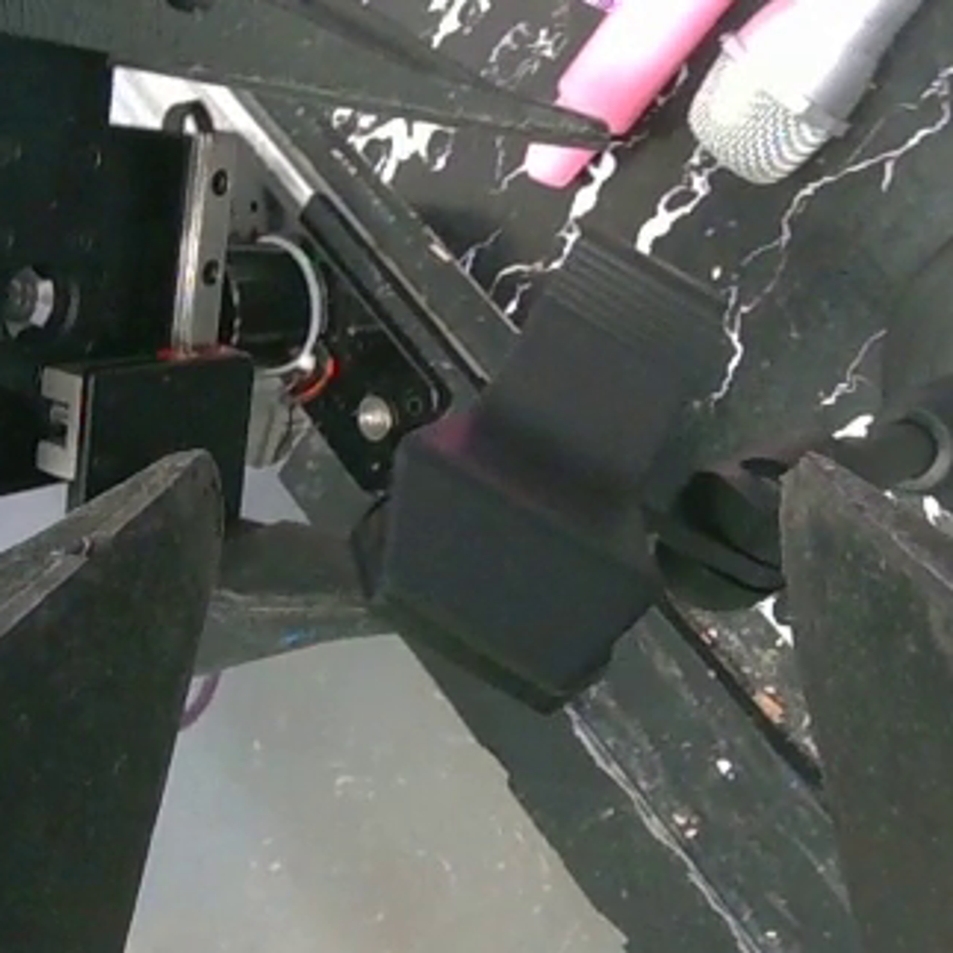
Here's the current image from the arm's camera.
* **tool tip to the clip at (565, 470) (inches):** 0.4
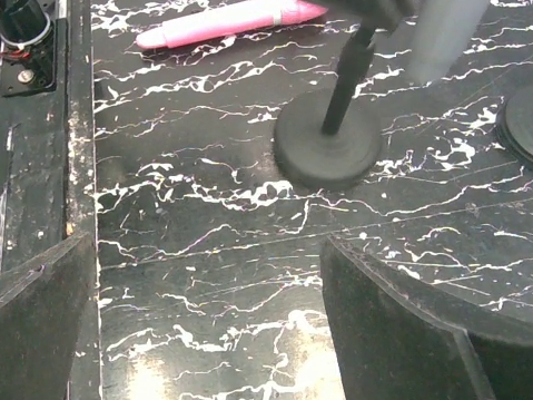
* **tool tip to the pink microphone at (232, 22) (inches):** 17.0
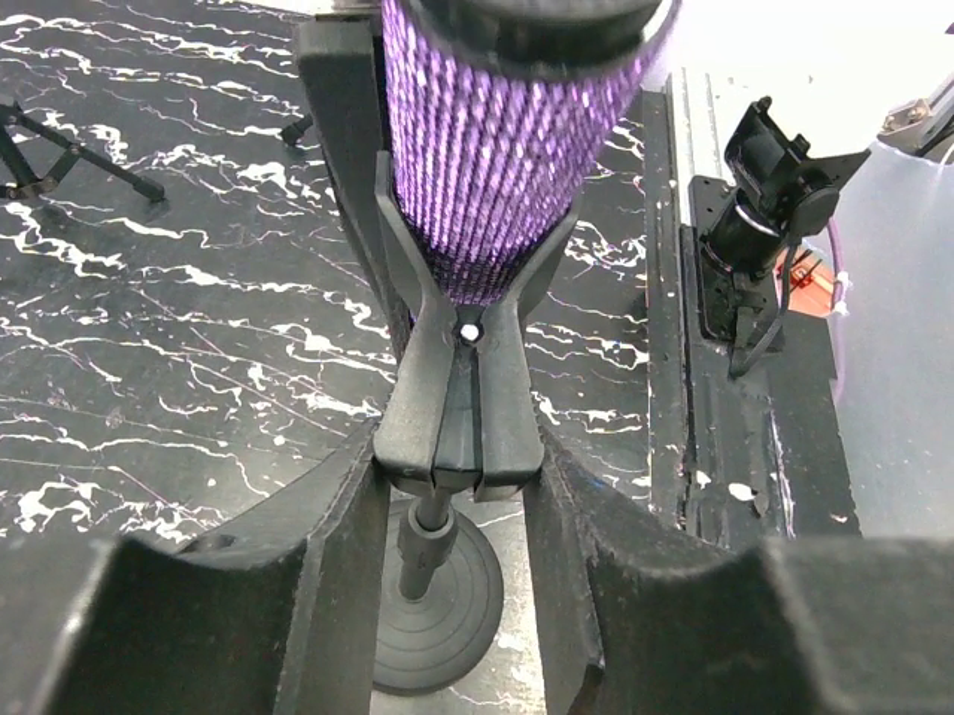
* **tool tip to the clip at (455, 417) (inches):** 1.4
